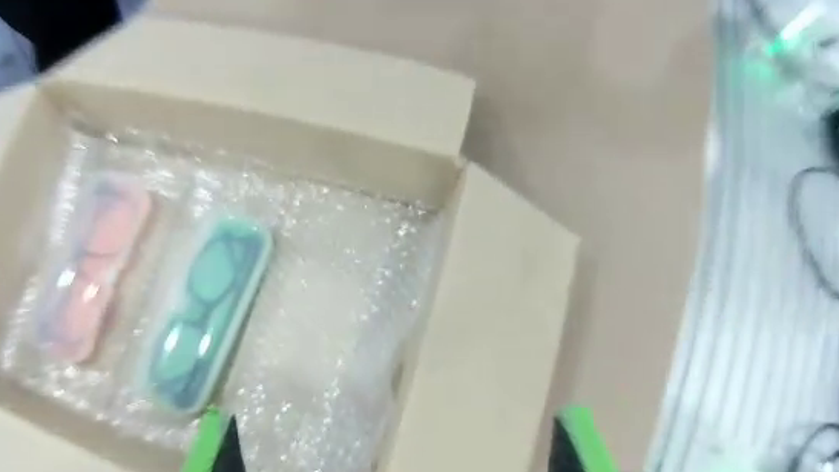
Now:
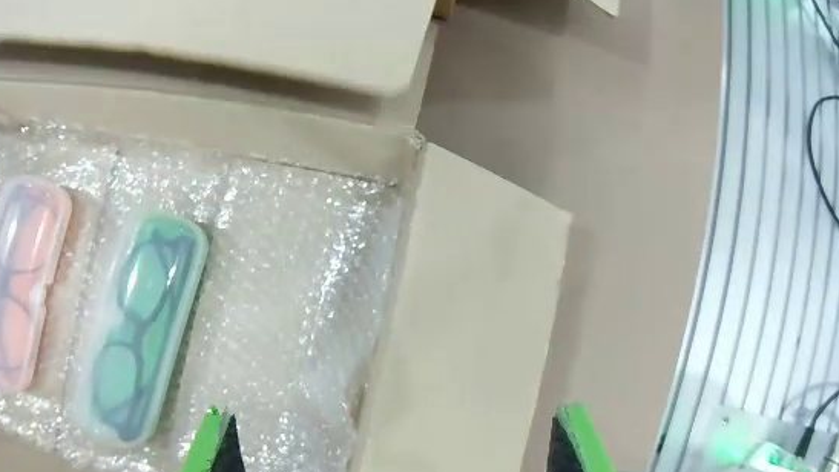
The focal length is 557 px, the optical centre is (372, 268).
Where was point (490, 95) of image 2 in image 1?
[514, 143]
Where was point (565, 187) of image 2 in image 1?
[574, 219]
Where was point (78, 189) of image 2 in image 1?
[159, 190]
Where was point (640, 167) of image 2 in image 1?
[637, 207]
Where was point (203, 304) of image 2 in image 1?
[262, 295]
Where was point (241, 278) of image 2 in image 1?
[299, 275]
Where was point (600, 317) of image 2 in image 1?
[602, 327]
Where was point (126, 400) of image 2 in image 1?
[184, 374]
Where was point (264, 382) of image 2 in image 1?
[311, 365]
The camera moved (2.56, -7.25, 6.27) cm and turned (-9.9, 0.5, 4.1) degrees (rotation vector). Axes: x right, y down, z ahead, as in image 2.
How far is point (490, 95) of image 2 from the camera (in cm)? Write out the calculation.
Same point in image 1: (514, 143)
Lens distortion: too large to triangulate
Depth ~ 37.8 cm
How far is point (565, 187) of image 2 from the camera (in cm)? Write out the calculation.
Same point in image 1: (574, 219)
Lens distortion: too large to triangulate
Depth ~ 37.1 cm
